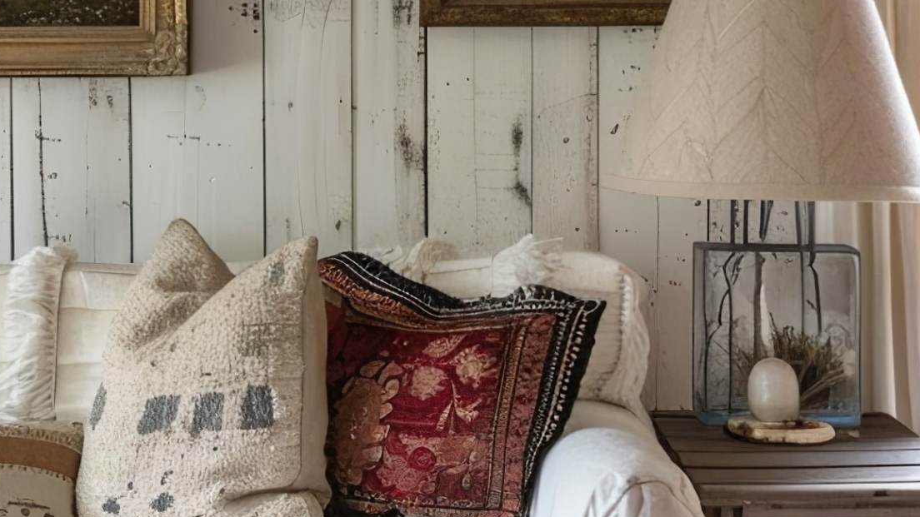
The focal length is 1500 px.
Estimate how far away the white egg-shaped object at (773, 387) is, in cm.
239.6
